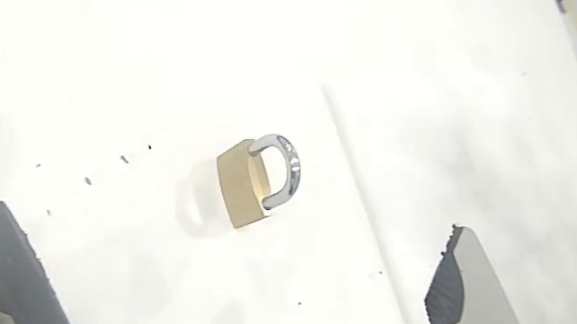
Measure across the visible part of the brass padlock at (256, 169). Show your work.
Real size ≈ 4.0 cm
Opposite edges: (246, 140), (271, 209)
Size in pixels = sqrt((271 - 246)^2 + (209 - 140)^2) = 73 px
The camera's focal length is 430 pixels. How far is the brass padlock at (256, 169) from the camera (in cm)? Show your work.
Depth = focal length * real size / size in pixels = 430 * 4.0 / 73 = 23.6 cm
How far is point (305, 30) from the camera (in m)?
0.335
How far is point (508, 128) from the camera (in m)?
0.481
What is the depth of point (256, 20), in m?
0.310
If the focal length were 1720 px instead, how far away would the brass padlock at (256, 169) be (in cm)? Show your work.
Depth = focal length * real size / size in pixels = 1720 * 4.0 / 73 = 94.2 cm
